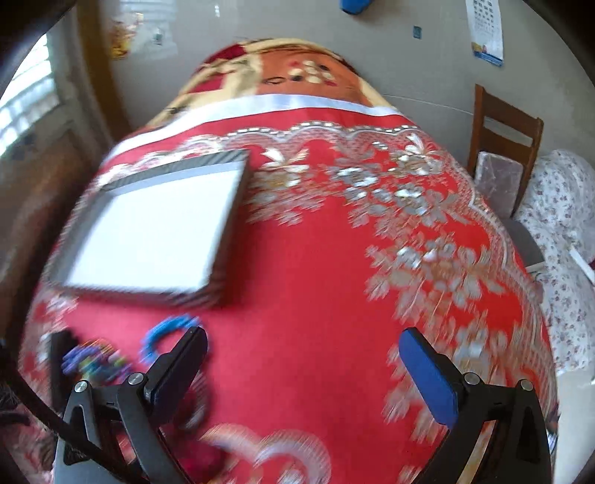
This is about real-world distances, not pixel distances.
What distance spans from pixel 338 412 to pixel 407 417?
0.06m

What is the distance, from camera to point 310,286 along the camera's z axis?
0.21 meters

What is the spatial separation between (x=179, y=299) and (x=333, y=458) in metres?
0.18

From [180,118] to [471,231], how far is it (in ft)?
1.85

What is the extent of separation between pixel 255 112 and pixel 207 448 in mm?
482

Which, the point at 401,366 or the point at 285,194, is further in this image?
the point at 285,194

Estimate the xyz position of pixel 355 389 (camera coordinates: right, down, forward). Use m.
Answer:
(0.043, 0.096, 0.153)

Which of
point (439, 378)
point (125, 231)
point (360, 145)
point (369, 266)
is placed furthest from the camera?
point (360, 145)

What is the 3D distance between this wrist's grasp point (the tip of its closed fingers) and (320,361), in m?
0.06

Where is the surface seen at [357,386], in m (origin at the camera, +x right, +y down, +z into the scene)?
(0.045, 0.094, 0.155)

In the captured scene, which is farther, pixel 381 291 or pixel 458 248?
pixel 458 248

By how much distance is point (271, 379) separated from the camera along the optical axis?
16.3 centimetres

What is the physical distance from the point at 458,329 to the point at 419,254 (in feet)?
0.29

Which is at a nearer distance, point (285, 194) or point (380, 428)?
point (380, 428)

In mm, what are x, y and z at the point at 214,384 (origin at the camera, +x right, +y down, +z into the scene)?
(-70, 99, 161)

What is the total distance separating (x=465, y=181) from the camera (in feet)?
0.91

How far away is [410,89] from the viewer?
53.7 cm

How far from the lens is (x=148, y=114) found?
1.878ft

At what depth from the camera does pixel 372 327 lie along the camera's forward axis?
0.594 feet

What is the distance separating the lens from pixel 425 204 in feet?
0.86

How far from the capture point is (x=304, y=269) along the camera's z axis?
21.9 cm

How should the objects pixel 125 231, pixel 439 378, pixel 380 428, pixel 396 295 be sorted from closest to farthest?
pixel 439 378 → pixel 380 428 → pixel 396 295 → pixel 125 231

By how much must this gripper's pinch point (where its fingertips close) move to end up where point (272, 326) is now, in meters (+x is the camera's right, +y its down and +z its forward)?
(-0.024, 0.016, 0.059)

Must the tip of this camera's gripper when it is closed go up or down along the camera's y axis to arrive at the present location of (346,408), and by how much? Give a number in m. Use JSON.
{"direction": "down", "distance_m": 0.072}

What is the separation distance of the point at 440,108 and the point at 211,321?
0.94m

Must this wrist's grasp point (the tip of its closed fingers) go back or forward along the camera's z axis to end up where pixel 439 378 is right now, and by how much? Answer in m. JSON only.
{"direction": "back", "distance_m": 0.062}

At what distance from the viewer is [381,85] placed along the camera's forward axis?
1.771 ft
